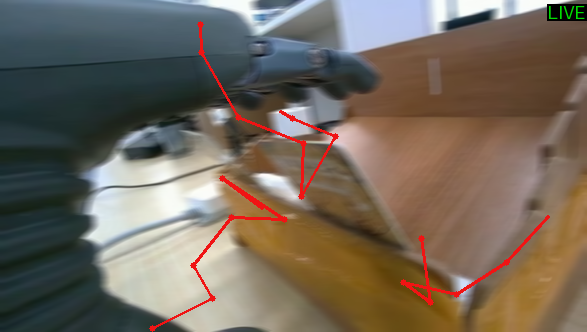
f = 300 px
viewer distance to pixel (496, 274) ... 0.080 m
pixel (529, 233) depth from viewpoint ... 0.084 m
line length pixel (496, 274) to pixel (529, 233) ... 0.016 m
